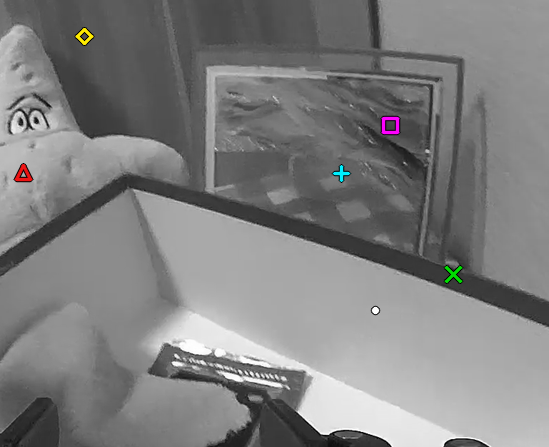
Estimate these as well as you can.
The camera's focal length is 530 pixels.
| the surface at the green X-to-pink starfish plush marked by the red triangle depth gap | 12.8cm |
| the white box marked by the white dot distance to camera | 28.8cm |
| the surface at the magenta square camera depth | 37.5cm |
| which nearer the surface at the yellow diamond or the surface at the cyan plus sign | The surface at the cyan plus sign |
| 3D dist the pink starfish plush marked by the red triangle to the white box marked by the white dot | 27.6cm |
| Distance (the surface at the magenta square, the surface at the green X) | 15.6cm |
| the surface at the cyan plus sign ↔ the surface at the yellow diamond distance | 27.4cm |
